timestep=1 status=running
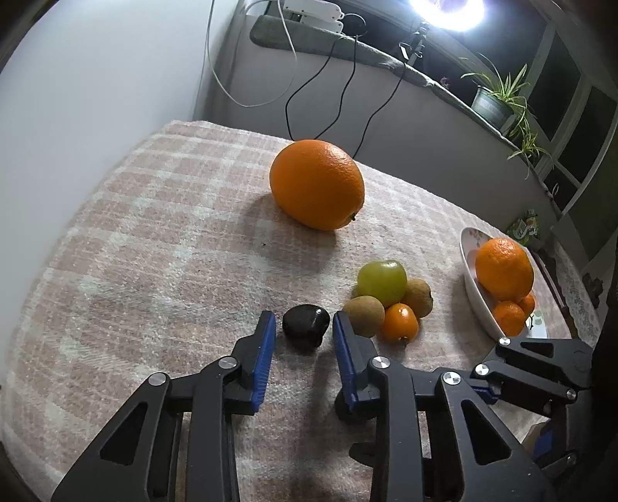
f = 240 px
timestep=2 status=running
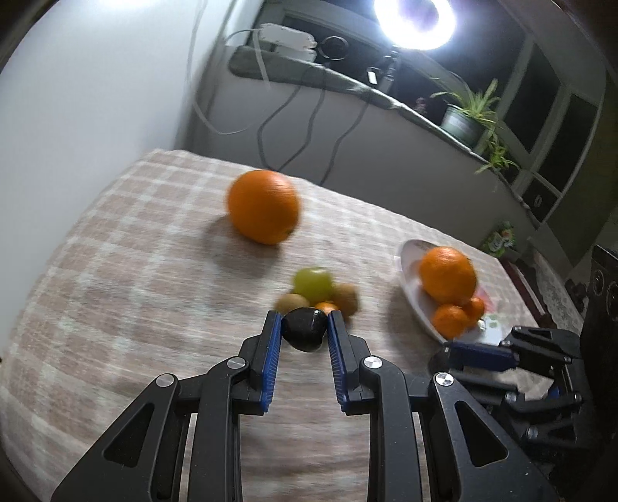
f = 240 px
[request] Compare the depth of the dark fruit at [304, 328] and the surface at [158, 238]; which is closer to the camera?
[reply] the dark fruit at [304, 328]
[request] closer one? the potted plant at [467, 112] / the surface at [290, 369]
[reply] the surface at [290, 369]
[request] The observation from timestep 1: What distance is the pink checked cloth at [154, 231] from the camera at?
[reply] approximately 5.3 inches
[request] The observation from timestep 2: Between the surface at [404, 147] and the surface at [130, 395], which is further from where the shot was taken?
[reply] the surface at [404, 147]
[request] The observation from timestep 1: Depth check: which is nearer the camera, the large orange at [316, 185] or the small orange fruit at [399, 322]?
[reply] the small orange fruit
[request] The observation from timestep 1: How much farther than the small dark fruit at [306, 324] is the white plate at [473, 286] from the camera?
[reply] approximately 1.6 inches
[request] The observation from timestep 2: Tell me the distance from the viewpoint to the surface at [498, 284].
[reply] approximately 15.2 inches
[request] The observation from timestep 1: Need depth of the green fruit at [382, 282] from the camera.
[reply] approximately 5.7 inches
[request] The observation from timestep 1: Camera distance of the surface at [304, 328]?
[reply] approximately 4.5 inches
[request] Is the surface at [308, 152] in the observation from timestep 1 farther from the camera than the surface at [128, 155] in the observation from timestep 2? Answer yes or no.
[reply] no
